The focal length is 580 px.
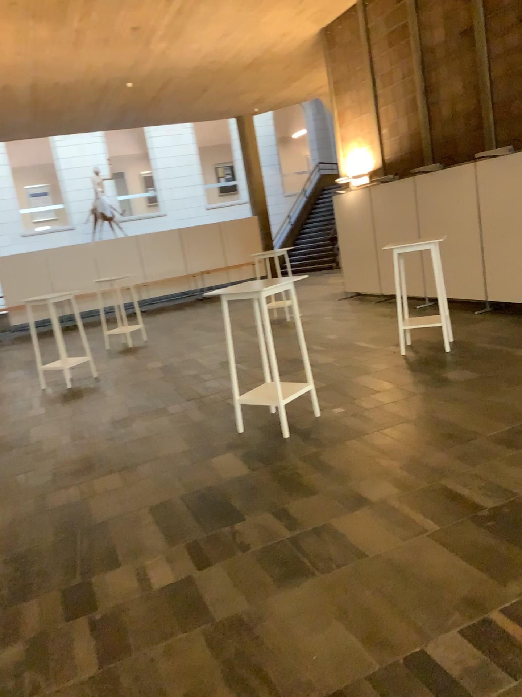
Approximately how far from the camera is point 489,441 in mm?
3736

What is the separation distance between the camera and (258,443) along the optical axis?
4391 millimetres

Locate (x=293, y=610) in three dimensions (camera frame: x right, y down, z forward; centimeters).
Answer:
(14, 113, 244)

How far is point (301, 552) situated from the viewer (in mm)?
2855

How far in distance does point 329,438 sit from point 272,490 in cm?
81

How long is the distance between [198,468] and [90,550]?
105 cm

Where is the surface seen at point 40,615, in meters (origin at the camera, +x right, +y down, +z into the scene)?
(-1.03, 1.29, 2.73)

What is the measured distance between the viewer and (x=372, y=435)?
13.6ft

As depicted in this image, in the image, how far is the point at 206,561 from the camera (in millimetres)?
2924

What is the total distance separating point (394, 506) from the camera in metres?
3.14

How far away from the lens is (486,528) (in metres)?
2.78

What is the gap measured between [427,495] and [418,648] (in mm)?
1153

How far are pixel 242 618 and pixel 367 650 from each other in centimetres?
56

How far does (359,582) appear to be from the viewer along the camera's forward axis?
2.55 metres

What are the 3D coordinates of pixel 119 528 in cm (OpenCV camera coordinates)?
(-83, 111, 342)

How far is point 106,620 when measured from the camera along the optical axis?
2594 millimetres

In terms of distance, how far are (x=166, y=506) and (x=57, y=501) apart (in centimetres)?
87
